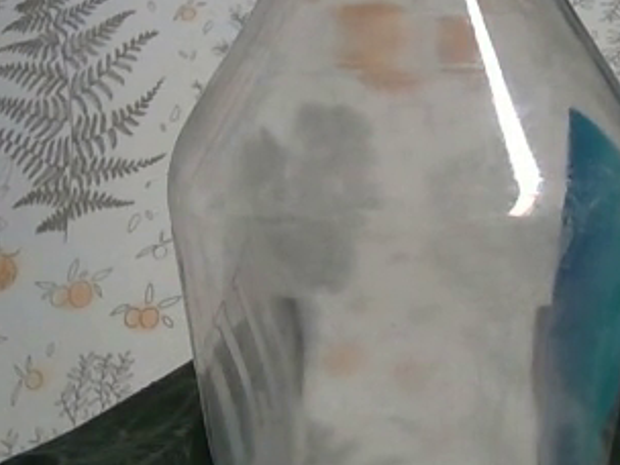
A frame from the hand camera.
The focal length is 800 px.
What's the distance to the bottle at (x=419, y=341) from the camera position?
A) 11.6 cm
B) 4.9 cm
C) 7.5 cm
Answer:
C
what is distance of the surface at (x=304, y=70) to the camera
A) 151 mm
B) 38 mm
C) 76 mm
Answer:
C
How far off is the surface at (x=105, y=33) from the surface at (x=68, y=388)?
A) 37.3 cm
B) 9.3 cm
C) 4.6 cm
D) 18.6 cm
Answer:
D
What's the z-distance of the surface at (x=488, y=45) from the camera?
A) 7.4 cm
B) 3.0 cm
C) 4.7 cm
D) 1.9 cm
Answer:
A
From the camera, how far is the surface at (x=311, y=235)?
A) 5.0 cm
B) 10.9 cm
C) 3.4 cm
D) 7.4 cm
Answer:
D
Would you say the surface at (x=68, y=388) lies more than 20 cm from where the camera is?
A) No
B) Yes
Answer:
B
